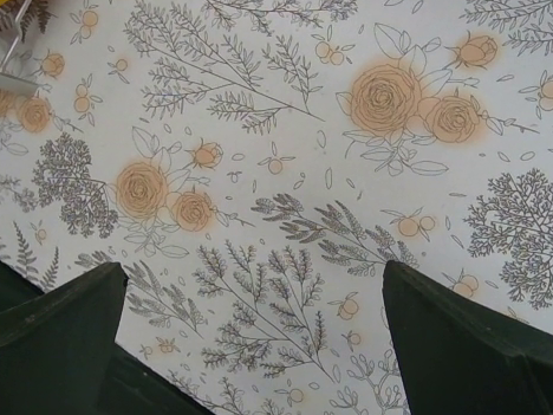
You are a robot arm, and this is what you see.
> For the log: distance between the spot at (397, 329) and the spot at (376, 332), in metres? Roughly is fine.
0.16
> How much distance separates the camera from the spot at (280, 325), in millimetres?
299
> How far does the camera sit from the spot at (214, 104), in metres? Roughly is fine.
0.30
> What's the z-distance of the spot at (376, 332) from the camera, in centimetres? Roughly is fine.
28
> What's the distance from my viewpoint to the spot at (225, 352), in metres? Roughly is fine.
0.31
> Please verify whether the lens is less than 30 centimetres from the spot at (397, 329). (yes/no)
yes
